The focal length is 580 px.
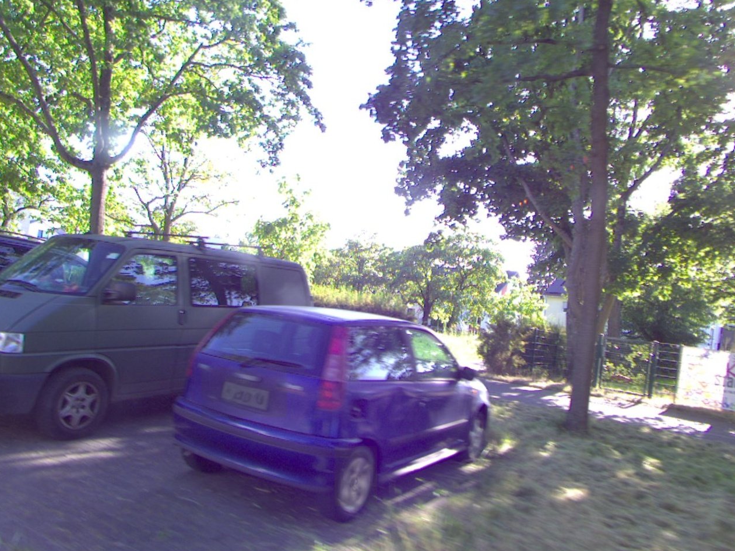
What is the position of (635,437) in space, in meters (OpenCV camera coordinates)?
(3.94, 2.29, 8.37)

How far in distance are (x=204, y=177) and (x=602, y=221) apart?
1711 centimetres

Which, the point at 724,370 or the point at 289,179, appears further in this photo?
the point at 289,179

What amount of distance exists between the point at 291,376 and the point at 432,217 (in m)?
19.0

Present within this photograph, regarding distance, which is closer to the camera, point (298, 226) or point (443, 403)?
point (443, 403)

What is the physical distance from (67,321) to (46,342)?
0.25 meters

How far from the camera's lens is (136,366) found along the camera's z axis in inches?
221

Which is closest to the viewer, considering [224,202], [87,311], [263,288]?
[87,311]

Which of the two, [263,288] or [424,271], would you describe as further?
[424,271]

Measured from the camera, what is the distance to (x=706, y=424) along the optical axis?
11436 millimetres

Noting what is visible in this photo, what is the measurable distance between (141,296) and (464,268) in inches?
2136

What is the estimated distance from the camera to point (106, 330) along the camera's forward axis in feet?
17.5

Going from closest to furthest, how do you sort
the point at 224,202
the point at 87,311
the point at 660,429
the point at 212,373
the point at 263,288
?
1. the point at 212,373
2. the point at 87,311
3. the point at 263,288
4. the point at 660,429
5. the point at 224,202

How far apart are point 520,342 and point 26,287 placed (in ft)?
44.1

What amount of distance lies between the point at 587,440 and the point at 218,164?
18788 mm

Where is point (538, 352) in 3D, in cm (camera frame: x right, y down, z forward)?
(548, 239, 1839)

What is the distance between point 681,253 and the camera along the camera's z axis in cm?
1651

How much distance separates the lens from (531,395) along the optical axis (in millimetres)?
12833

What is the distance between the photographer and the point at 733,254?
15076 millimetres

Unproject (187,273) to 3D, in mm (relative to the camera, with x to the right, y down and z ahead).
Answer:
(-1957, -17, 6268)

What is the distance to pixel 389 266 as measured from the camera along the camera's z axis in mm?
65430

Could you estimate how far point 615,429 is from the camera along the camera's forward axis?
28.3 feet

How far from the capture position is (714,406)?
1400 cm
